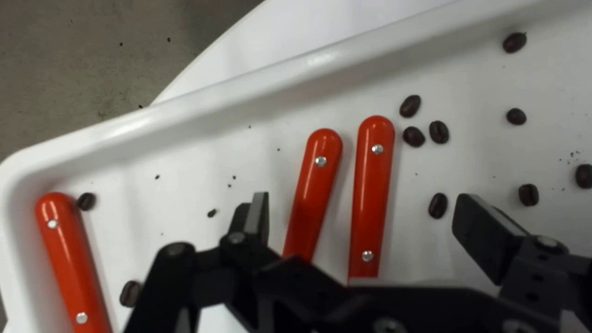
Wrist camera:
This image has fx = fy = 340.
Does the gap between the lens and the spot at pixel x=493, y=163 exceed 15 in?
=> no
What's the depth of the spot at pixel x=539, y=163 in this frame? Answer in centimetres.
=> The depth is 16.0 cm.
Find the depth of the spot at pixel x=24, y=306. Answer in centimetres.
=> I'd say 16.5 cm.
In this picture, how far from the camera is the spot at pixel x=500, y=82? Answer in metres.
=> It's about 0.163 m away.
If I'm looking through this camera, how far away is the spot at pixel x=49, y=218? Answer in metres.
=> Depth: 0.171 m.
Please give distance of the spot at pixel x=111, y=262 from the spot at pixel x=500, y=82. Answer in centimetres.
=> They're about 21.7 cm apart.
